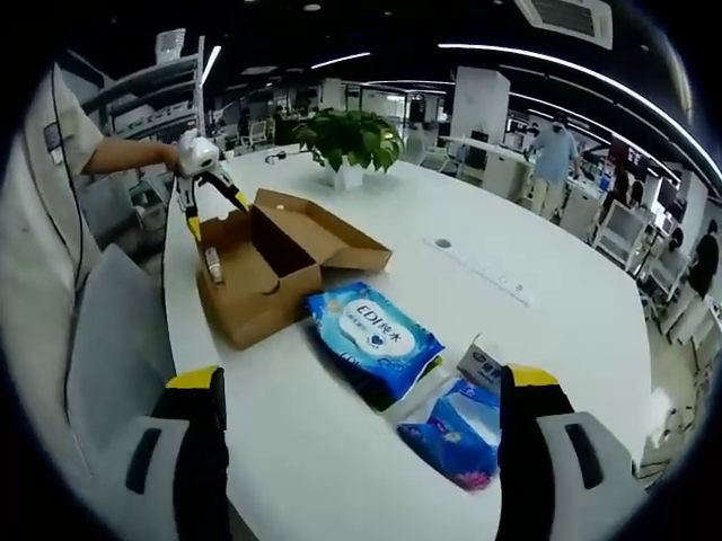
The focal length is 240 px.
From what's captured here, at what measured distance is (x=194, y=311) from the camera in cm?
34.9

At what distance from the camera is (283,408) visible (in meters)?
0.241

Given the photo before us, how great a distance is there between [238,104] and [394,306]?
6869 millimetres

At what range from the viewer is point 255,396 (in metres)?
0.249

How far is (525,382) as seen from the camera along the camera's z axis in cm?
7.3

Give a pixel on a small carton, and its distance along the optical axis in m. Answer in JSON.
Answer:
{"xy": [480, 367], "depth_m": 0.252}

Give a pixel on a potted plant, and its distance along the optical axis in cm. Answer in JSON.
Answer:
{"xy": [351, 141], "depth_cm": 67.8}

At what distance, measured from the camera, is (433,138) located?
4772 mm

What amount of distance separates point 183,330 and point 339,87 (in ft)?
22.376

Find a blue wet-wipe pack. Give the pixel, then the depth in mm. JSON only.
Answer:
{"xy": [379, 327], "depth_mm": 302}

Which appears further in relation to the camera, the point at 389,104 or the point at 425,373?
the point at 389,104

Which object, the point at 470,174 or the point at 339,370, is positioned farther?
the point at 470,174

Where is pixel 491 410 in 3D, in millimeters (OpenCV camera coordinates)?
(134, 151, 187)

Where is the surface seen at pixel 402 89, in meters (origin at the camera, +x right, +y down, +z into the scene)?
(1.041, -4.628, 4.915)

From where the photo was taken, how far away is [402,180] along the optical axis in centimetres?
92.3

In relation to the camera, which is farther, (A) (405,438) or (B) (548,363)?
(B) (548,363)

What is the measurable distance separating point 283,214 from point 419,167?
87.3cm

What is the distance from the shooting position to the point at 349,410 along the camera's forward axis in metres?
0.246

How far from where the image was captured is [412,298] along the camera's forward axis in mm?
403

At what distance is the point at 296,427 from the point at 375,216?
1.788ft
